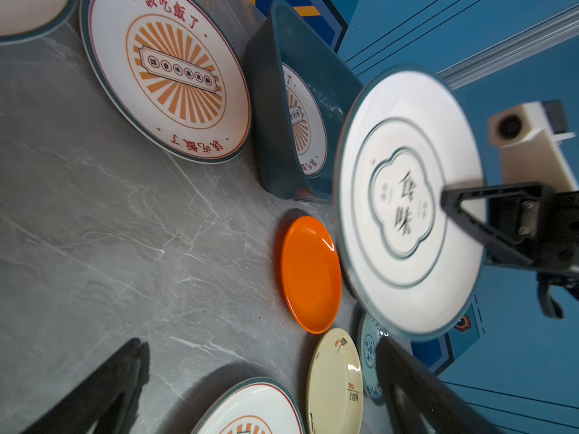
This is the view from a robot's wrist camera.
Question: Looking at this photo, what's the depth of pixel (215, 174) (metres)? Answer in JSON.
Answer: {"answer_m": 0.263}

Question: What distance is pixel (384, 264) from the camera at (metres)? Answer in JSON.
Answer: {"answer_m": 0.173}

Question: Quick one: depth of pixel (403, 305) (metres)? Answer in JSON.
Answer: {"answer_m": 0.179}

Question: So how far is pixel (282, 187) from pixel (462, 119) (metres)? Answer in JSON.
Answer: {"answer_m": 0.179}

